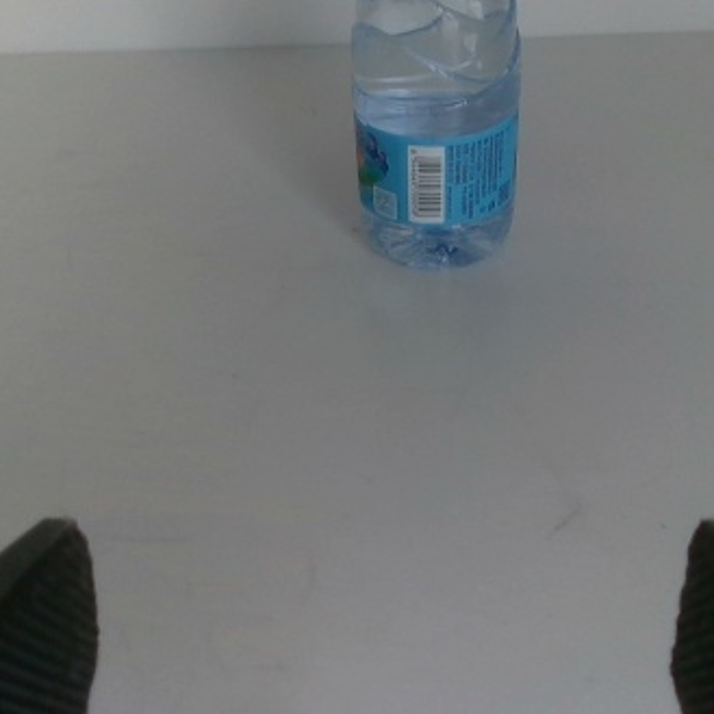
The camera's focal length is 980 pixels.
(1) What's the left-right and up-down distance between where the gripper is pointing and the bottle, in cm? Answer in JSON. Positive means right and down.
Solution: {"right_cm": 3.3, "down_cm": -1.4}
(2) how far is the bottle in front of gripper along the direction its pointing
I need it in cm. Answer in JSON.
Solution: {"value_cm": 27.5}
